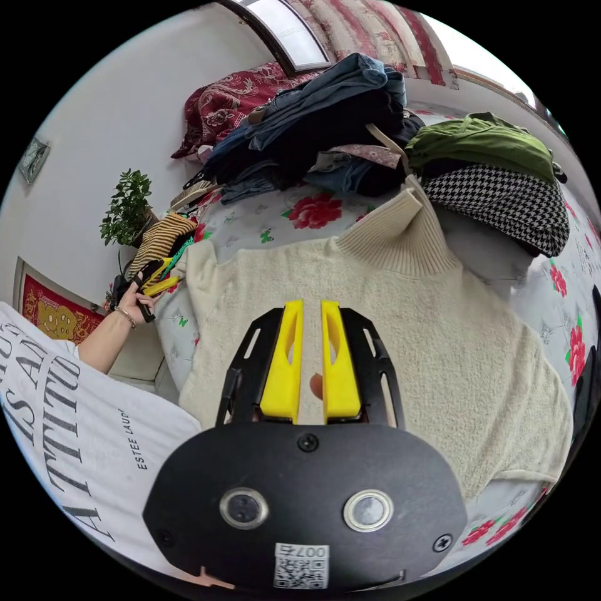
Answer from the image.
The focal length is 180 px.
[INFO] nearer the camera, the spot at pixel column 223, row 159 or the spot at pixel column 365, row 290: the spot at pixel column 365, row 290
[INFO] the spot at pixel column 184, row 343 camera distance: 39.7 centimeters
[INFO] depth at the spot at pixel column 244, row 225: 49.9 centimeters
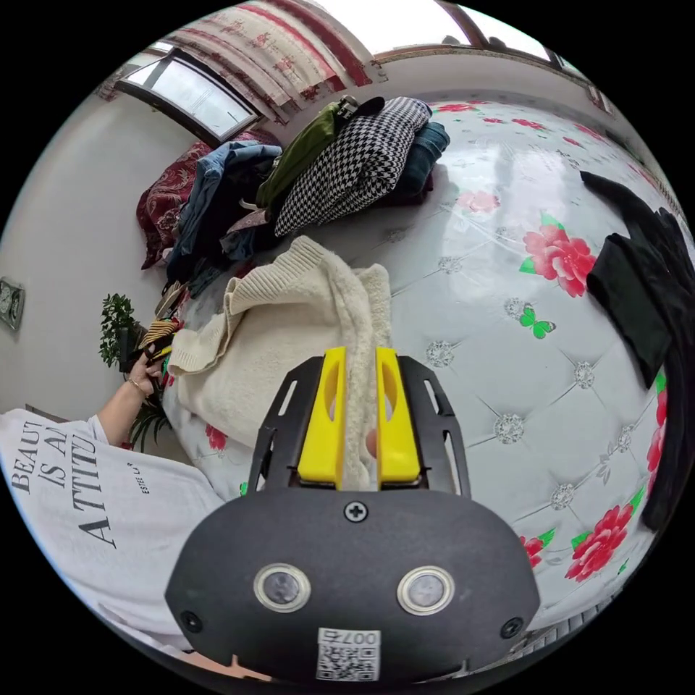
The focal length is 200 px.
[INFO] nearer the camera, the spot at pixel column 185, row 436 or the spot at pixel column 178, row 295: the spot at pixel column 185, row 436
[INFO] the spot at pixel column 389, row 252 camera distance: 32.3 centimeters
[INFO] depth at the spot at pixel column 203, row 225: 42.5 centimeters
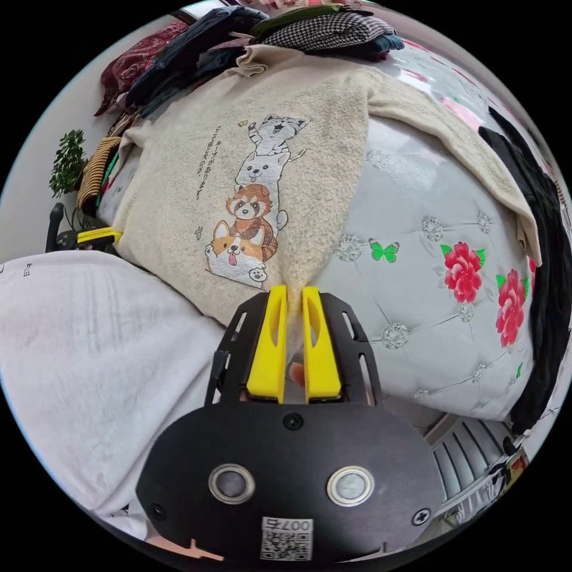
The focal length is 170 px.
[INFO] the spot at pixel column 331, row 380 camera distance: 6.2 centimeters
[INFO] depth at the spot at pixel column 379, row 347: 18.0 centimeters
